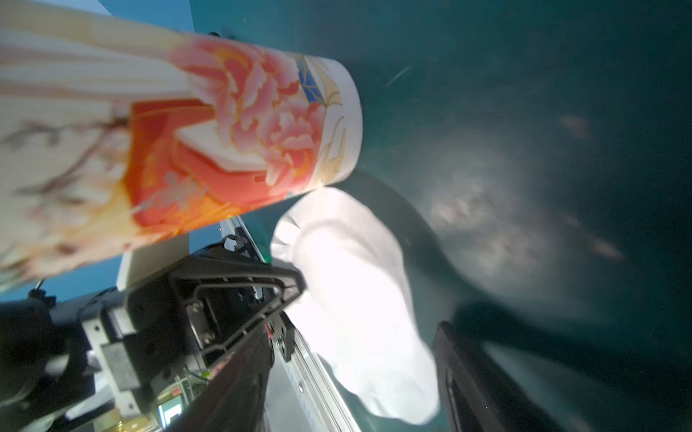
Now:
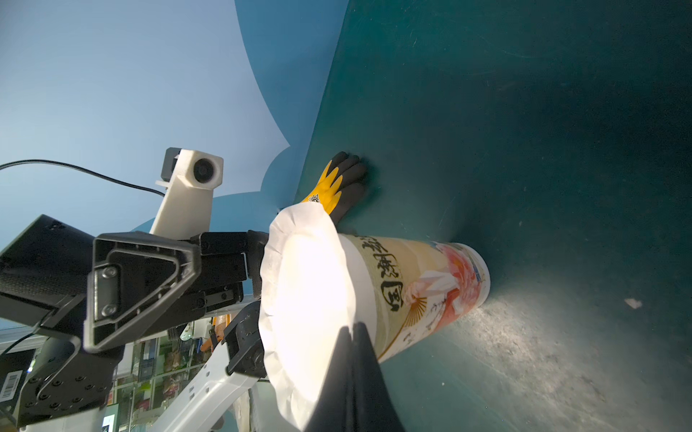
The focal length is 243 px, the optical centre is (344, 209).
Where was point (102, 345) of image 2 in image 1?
moved
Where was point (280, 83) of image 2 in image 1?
out of view
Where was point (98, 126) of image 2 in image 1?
out of view
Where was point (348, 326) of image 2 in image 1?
moved
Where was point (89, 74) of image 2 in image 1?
out of view
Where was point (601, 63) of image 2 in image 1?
out of view
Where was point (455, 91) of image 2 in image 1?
out of view
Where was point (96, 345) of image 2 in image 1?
moved
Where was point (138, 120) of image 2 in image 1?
out of view
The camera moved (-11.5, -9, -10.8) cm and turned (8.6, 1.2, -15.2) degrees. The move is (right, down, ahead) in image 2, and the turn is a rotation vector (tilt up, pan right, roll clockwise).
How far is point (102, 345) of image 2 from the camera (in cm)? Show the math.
In image 1: it moved, so can't triangulate
Depth by eye ≈ 13.6 cm
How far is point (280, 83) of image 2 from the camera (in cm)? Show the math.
In image 1: out of view, so can't triangulate
Depth by eye ≈ 47.4 cm
